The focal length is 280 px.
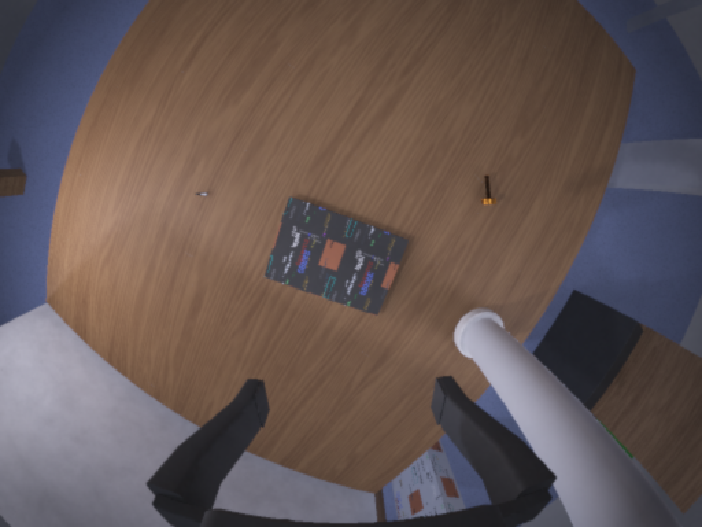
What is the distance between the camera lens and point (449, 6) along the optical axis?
31.4 cm

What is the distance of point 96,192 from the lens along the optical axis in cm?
36.7

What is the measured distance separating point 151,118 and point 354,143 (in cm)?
35.3

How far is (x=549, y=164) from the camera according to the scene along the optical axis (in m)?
0.38

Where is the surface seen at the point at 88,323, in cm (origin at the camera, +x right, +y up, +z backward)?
(-59.9, -13.6, -42.8)

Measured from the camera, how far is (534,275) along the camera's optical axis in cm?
42.7

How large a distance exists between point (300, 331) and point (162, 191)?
0.33 meters

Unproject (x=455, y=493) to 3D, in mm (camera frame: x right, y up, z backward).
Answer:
(515, -1128, -980)

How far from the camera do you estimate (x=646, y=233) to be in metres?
1.33

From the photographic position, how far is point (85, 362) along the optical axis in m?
0.41

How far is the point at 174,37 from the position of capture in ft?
1.02

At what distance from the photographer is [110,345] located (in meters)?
0.44

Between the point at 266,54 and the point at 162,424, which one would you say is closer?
the point at 266,54

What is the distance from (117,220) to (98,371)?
36.8cm

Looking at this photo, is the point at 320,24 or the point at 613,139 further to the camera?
the point at 613,139

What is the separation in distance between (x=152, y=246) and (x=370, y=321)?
39.3 centimetres

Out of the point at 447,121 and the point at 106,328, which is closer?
the point at 447,121
